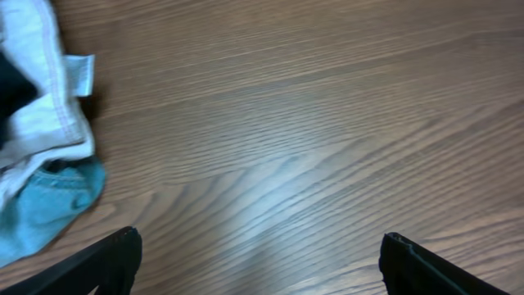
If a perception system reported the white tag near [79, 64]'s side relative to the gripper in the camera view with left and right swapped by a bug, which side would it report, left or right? Right.
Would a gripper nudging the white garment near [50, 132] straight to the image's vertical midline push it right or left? Right.
